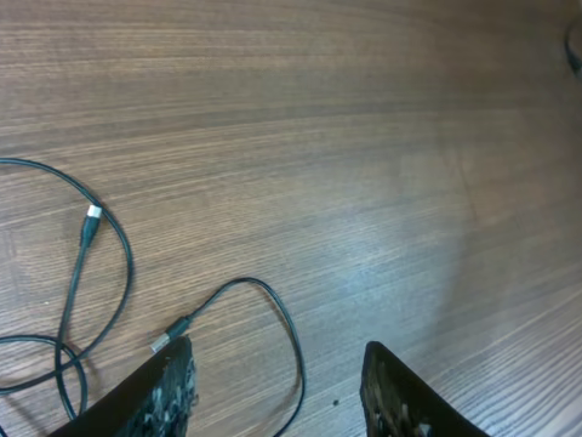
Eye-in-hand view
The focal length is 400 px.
more distant of point (450, 216) / point (294, 249) = point (450, 216)
depth reading for point (175, 166) (centimeters) = 30.7
point (474, 134) depth value (centimeters) = 49.3
viewer distance to point (509, 370) (centimeters) = 42.6
more distant of point (472, 407) / point (186, 272) = point (472, 407)
